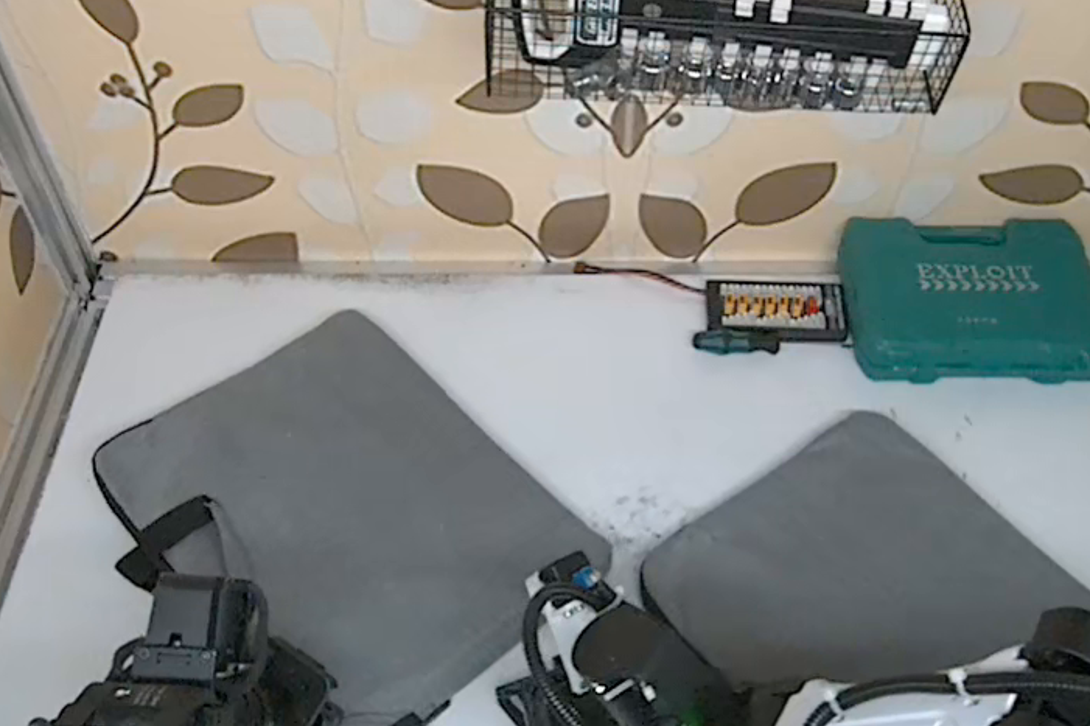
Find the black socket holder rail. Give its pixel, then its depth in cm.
(574, 3), 86.8 cm
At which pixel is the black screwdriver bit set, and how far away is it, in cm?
(742, 316), 117.4 cm
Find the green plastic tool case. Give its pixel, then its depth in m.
(1023, 302), 1.143 m
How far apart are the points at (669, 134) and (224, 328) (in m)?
0.501
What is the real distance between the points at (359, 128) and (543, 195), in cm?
19.9
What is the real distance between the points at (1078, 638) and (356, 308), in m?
0.812
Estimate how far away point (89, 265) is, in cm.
126.3
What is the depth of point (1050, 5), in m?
1.027
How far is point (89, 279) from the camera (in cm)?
126.9
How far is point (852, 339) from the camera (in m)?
1.162
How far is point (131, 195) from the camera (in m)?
1.210
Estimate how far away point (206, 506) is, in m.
0.986
